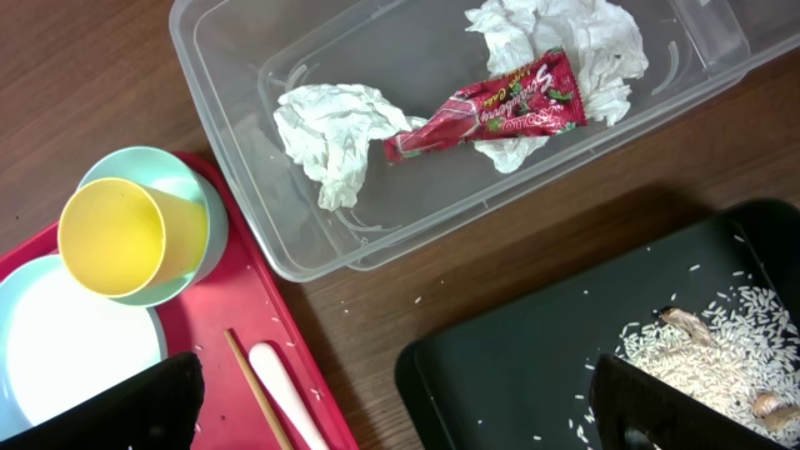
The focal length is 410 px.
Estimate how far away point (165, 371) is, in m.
0.081
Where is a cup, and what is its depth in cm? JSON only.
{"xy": [131, 229], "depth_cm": 28.7}
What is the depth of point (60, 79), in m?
0.366
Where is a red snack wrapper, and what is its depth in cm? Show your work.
Position in the image: (526, 104)
Edge pixels: (385, 145), (575, 85)
Apparent span = √((575 - 385)² + (145 - 85)²) = 199 px
Physical span ≈ 13.3 cm
Depth = focal length · physical span / apparent span = 410 · 13.3 / 199 = 27.4 cm
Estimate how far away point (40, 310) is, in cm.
35.7
